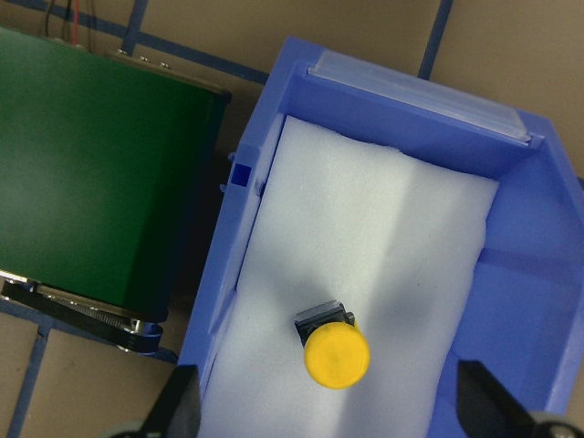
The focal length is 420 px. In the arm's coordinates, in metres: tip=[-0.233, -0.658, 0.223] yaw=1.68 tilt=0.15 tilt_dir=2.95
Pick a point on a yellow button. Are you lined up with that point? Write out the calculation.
Yellow button: at (338, 356)
Going straight down, the gripper lands at: (303, 310)
Error right in the picture ≈ 0.019 m
Error up in the picture ≈ -0.021 m
Picture right, in the arm's axes = (cos(yaw), sin(yaw)) = (cos(1.68), sin(1.68)) = (-0.109, 0.994)
Picture up, in the arm's axes = (-sin(yaw), cos(yaw)) = (-0.994, -0.109)
Move = error right · picture right + error up · picture up = 0.019 · (-0.109, 0.994) + (-0.021) · (-0.994, -0.109) = (0.019, 0.021) m
New position = tip + move = (-0.233, -0.658) + (0.019, 0.021) = (-0.214, -0.637) m
Distance to move = √(0.019² + 0.021²) = 0.028 m
Lined up (within 0.02 m)? 0.028 ≥ 0.02, so no
